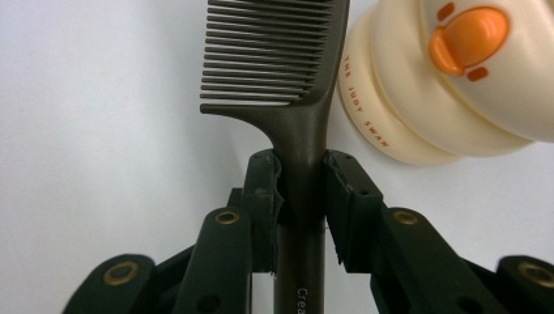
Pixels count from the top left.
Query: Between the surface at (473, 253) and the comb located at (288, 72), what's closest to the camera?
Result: comb located at (288, 72)
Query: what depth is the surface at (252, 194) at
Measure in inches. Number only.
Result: 2.7
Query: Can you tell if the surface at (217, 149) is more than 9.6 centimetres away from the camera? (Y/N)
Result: Y
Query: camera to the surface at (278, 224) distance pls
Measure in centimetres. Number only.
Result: 8.7
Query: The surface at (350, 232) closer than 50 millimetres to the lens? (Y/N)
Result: N
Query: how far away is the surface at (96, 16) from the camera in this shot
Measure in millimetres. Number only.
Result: 142
